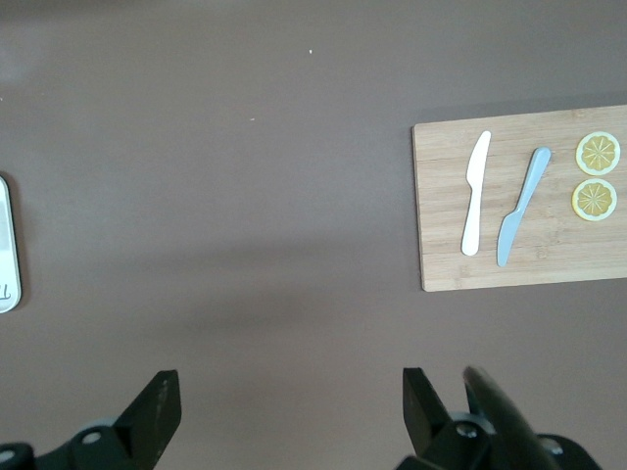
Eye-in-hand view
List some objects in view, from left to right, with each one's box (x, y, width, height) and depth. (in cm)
1. white plastic object: [0, 177, 22, 136]; 58.1 cm
2. wooden cutting board: [413, 106, 214, 185]; 53.2 cm
3. white knife: [461, 130, 30, 126]; 52.4 cm
4. light blue knife: [497, 147, 55, 120]; 51.8 cm
5. lemon slice: [572, 178, 45, 43]; 52.3 cm
6. lemon slice: [576, 131, 44, 45]; 51.8 cm

